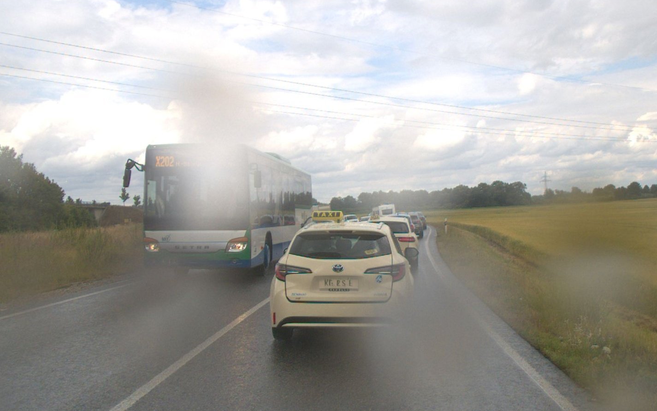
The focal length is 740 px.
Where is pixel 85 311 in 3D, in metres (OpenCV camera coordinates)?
(-3.94, 1.64, 12.26)

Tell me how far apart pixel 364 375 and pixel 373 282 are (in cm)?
97

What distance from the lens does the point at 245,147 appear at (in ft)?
58.3

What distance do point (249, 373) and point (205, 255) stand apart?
10523mm

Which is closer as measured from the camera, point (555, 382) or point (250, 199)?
point (555, 382)

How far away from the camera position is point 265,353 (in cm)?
849

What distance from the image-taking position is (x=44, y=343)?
359 inches

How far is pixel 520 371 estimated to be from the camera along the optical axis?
7.39 meters

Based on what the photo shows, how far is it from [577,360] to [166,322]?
6.26 meters

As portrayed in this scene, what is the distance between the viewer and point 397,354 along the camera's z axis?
836cm

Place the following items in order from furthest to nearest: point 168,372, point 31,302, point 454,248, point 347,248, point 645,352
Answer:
point 454,248, point 31,302, point 347,248, point 645,352, point 168,372

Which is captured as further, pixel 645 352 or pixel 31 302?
pixel 31 302

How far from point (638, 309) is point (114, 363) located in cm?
1297

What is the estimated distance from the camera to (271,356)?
833cm

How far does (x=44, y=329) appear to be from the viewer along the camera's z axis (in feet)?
34.1

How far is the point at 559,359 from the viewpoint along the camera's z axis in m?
7.85

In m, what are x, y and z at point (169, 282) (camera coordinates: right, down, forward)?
(-3.75, 1.74, 17.73)

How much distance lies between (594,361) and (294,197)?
19.3 metres

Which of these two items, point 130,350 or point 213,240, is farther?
point 213,240

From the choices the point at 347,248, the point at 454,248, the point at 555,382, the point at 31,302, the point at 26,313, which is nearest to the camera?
the point at 555,382

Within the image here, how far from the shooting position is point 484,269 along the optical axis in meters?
20.0

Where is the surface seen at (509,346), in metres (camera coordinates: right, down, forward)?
(2.15, 1.60, 8.75)

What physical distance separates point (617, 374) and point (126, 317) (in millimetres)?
7425
